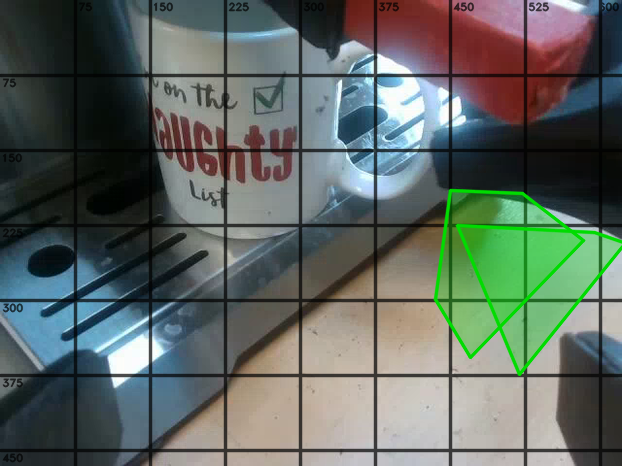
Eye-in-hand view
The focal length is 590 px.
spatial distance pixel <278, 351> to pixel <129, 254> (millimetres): 85
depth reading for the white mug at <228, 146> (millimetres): 227
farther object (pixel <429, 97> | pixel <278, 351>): pixel <278, 351>
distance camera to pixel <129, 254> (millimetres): 251
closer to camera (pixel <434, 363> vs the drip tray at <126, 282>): drip tray at <126, 282>
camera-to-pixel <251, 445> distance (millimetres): 253
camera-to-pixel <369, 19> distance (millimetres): 124
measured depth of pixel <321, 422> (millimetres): 261
